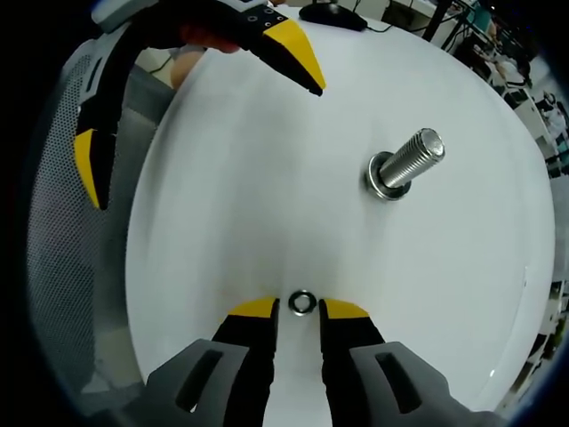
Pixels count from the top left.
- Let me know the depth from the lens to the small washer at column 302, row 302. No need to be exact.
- 120 mm
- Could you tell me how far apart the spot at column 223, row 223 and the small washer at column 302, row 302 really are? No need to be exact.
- 78 mm
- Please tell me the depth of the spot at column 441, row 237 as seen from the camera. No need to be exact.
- 124 mm
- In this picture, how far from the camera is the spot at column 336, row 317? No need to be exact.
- 80 mm
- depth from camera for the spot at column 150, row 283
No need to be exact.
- 124 mm
